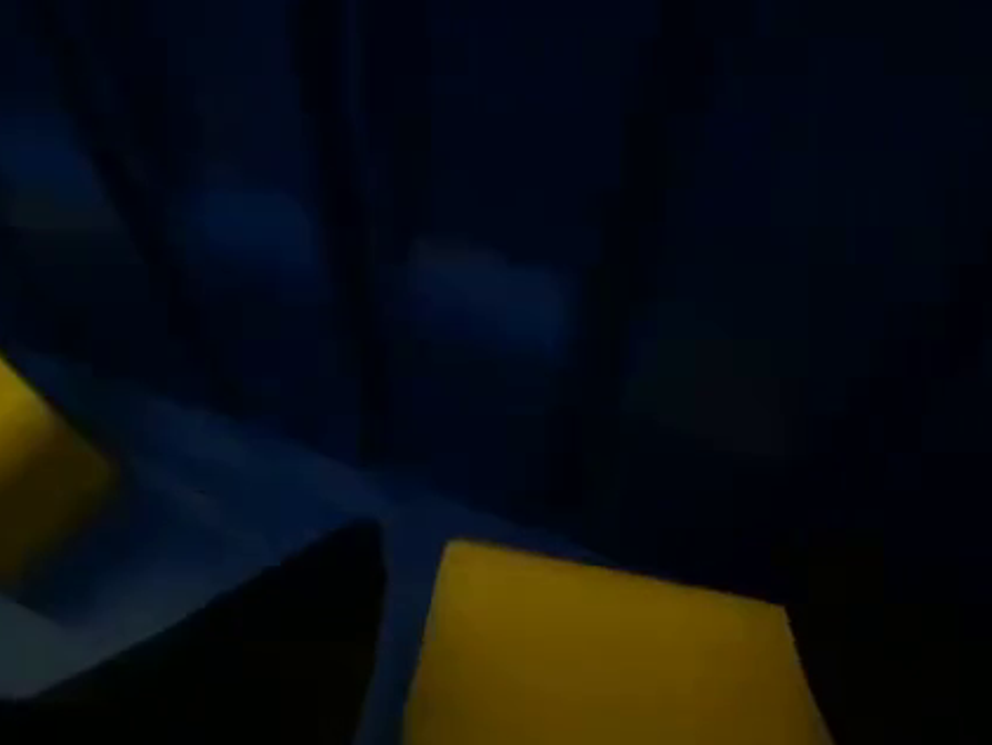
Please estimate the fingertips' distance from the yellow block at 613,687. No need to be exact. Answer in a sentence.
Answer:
The gap between the jaw tips and the yellow block at 613,687 is about 2 centimetres.
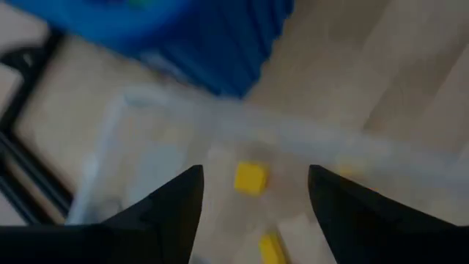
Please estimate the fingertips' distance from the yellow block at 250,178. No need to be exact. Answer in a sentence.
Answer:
The gap between the jaw tips and the yellow block at 250,178 is about 16 centimetres.
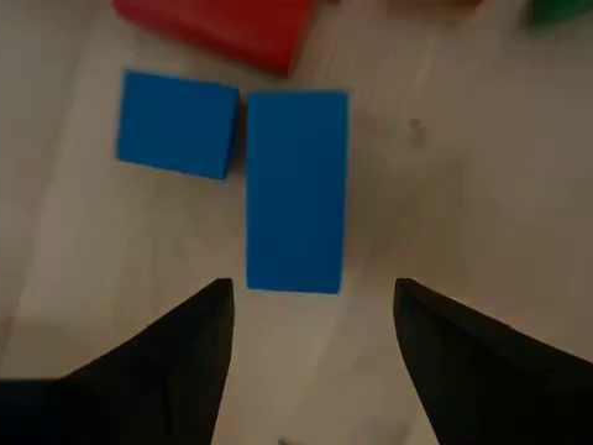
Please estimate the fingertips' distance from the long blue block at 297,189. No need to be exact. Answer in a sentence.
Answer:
The gap between the jaw tips and the long blue block at 297,189 is about 3 centimetres.
